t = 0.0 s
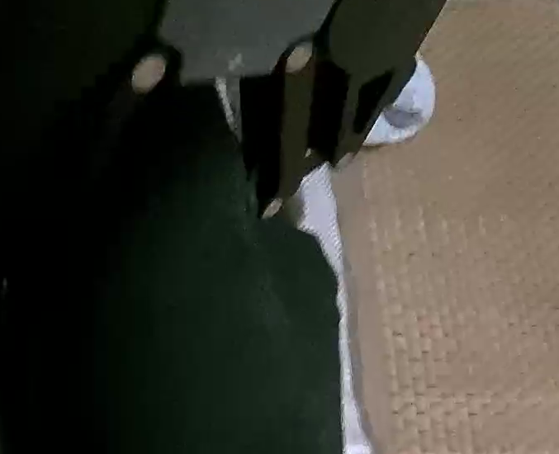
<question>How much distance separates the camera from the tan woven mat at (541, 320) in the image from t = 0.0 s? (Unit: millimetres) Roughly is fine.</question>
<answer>600 mm</answer>
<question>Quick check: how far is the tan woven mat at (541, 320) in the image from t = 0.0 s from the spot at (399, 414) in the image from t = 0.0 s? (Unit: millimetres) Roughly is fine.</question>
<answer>182 mm</answer>
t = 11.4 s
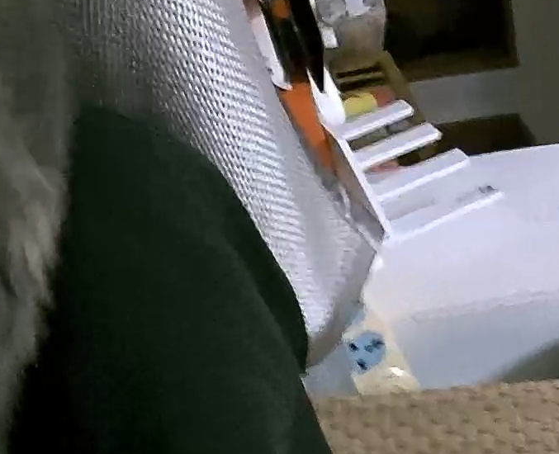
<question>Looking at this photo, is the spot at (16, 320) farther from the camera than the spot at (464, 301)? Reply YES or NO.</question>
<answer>NO</answer>
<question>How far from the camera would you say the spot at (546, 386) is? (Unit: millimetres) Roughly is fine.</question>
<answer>410 mm</answer>
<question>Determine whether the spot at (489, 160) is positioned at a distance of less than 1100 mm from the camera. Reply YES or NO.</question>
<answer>YES</answer>
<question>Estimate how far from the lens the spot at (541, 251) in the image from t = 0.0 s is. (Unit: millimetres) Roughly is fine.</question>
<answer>637 mm</answer>
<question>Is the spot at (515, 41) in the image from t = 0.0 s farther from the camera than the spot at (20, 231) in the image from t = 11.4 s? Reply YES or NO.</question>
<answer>YES</answer>
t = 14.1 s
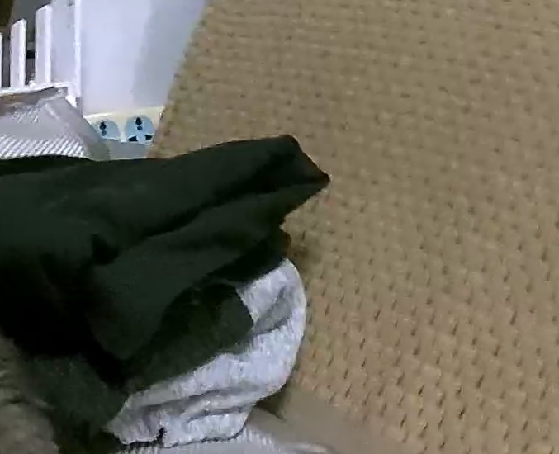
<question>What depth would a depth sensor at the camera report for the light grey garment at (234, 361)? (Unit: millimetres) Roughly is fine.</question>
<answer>381 mm</answer>
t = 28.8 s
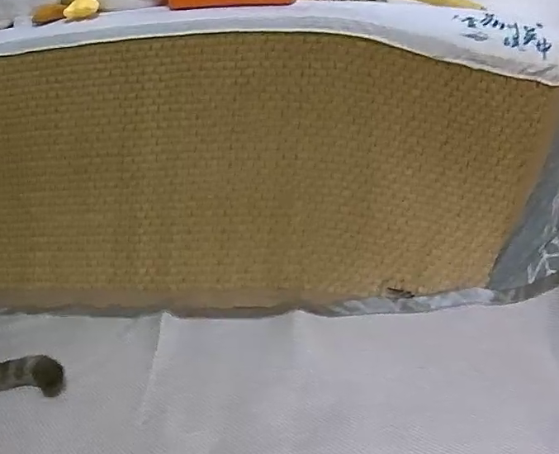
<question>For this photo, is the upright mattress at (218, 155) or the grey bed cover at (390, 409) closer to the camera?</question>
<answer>the grey bed cover</answer>
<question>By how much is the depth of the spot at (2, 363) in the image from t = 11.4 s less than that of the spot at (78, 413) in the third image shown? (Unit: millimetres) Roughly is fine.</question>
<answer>180 mm</answer>
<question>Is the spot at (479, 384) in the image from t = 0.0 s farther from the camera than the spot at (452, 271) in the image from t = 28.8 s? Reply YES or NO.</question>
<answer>NO</answer>
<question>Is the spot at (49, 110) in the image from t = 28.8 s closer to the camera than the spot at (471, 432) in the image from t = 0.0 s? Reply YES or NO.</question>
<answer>NO</answer>
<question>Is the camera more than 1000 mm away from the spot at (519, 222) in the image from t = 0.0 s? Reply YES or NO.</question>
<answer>NO</answer>
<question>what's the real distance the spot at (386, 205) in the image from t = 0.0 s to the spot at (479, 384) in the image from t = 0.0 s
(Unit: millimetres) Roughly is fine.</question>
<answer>226 mm</answer>
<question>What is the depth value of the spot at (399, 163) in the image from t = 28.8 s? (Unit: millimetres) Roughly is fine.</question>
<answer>867 mm</answer>
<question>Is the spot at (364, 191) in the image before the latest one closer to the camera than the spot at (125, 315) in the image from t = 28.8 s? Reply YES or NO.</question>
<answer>YES</answer>
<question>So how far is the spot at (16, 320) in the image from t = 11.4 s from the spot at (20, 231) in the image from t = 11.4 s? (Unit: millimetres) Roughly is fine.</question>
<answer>20 mm</answer>
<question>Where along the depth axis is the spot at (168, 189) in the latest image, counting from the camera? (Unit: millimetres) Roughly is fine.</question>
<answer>880 mm</answer>
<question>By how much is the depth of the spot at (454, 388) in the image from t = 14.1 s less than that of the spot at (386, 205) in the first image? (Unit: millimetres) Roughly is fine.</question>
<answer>312 mm</answer>
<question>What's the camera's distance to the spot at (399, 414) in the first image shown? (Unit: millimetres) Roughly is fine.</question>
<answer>578 mm</answer>
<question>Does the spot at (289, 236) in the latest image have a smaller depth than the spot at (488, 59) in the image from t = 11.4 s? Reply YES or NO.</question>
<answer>YES</answer>
